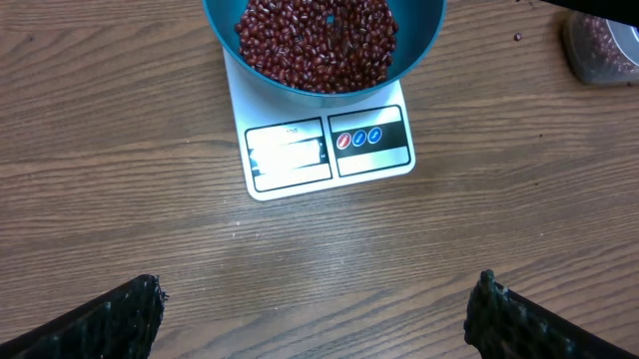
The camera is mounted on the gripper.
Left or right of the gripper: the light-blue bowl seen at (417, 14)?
right
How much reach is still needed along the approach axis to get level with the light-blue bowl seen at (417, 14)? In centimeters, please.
21.2
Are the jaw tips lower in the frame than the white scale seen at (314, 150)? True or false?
True.
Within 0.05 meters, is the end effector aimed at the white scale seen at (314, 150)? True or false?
True.
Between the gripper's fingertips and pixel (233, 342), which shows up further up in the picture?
The gripper's fingertips.
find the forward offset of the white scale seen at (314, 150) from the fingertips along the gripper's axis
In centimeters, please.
19.8
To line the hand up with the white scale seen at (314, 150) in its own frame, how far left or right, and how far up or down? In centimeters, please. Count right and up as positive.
-0.5, -3.0
